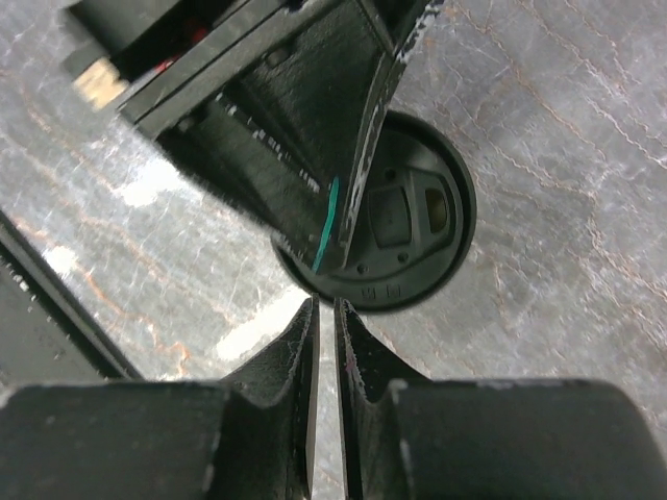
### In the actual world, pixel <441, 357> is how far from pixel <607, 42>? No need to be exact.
Approximately 0.22m.

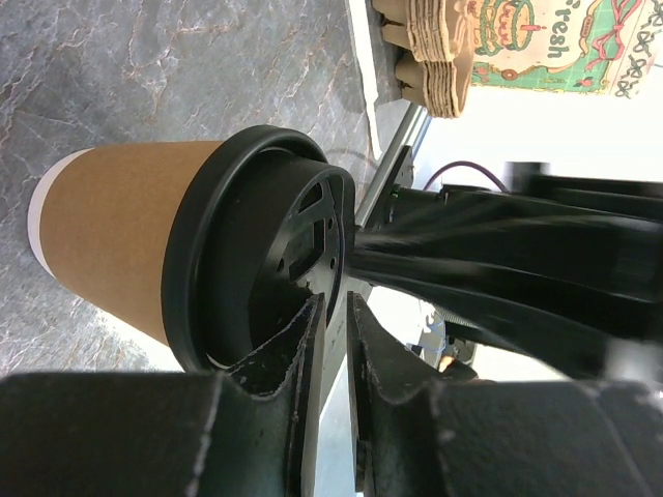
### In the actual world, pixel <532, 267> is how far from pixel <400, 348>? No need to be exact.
Approximately 0.07m.

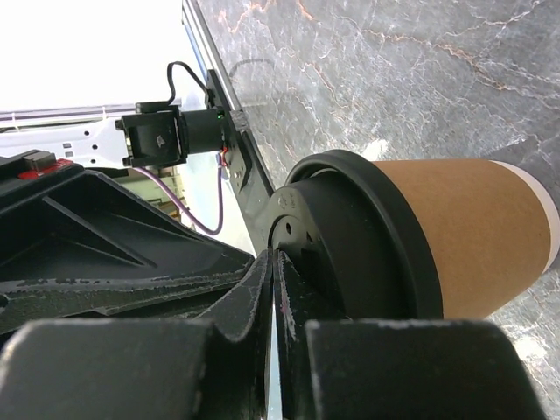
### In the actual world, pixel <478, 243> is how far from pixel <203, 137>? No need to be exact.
Approximately 0.44m.

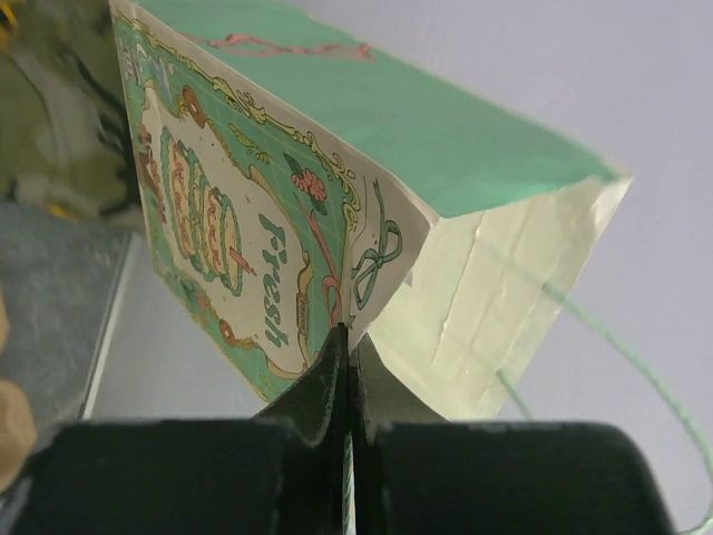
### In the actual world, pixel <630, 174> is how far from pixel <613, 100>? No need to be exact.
Approximately 0.07m.

